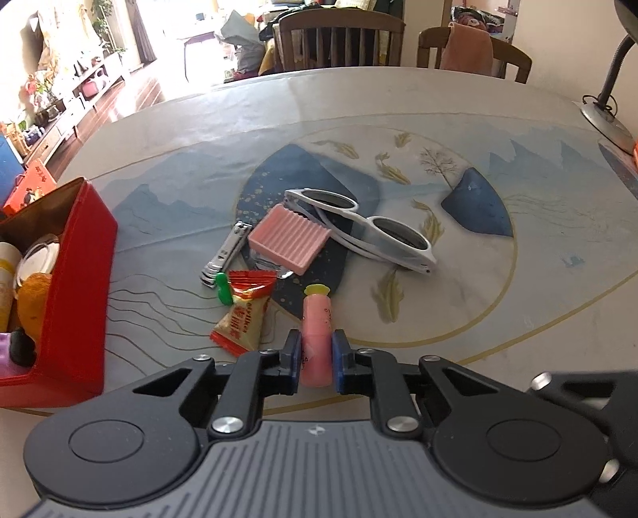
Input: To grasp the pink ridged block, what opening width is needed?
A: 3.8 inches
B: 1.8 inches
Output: B: 1.8 inches
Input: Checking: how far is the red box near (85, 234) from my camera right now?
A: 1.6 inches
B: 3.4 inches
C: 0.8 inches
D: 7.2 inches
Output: D: 7.2 inches
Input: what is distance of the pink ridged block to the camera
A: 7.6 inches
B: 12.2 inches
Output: A: 7.6 inches
